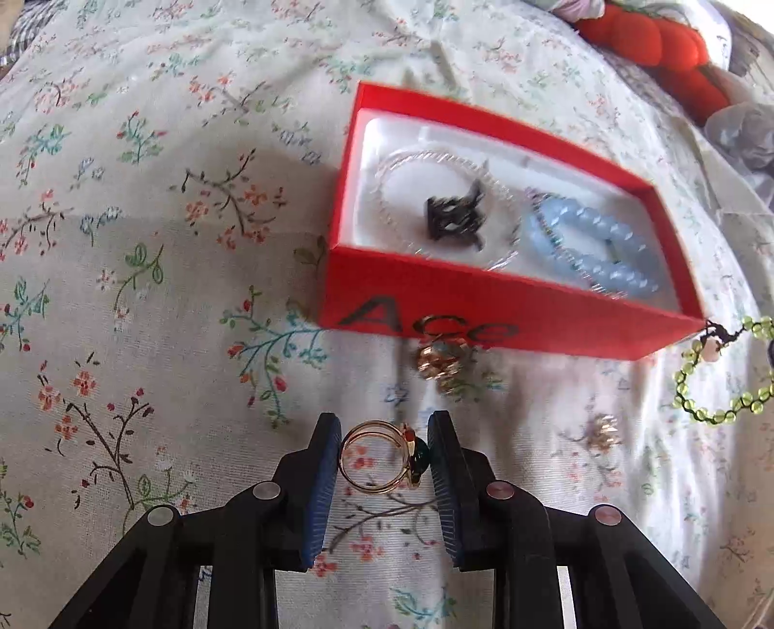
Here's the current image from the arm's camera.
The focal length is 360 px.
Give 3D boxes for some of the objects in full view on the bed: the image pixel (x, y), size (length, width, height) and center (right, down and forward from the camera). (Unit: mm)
1. red box: [366, 291], [178, 98, 64], [66, -36, 151] mm

